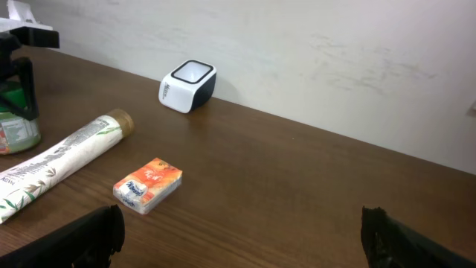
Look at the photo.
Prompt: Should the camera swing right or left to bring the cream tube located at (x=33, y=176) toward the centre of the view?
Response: left

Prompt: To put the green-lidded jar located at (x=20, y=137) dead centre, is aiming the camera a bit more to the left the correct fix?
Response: yes

